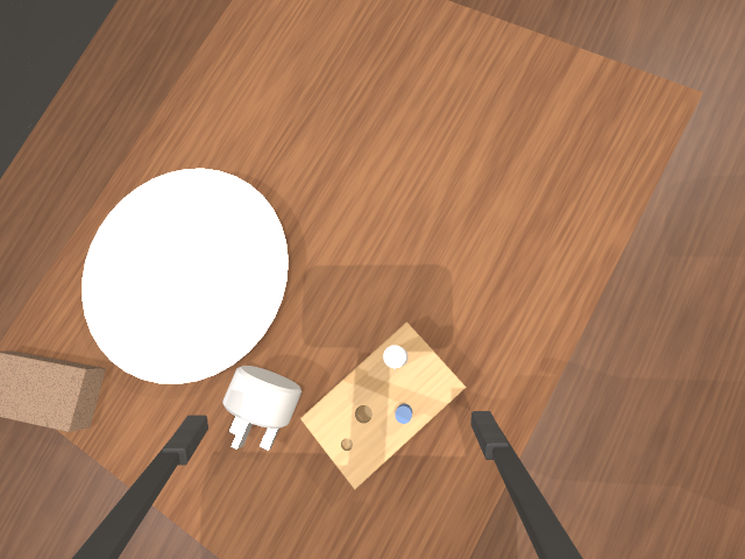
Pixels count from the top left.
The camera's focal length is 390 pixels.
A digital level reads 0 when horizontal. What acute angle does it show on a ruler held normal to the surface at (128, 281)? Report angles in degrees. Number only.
62
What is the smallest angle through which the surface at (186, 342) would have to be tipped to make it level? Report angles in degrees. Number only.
28
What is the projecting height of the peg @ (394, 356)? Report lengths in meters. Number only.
0.031
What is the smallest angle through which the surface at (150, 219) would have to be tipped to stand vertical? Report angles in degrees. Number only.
65
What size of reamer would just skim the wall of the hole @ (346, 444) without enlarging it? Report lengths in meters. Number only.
0.007
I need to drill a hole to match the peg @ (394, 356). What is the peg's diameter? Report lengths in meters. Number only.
0.012
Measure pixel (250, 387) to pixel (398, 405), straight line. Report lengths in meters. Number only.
0.085
